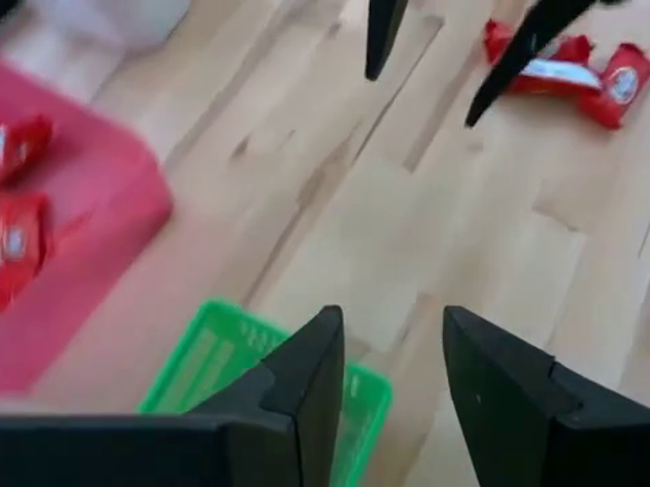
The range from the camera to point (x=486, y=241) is 299 mm.
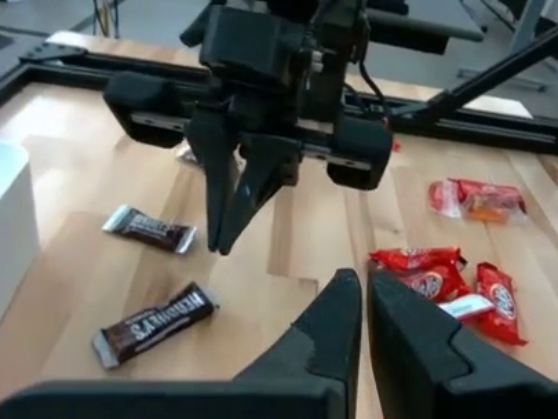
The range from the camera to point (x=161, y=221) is 393 mm.
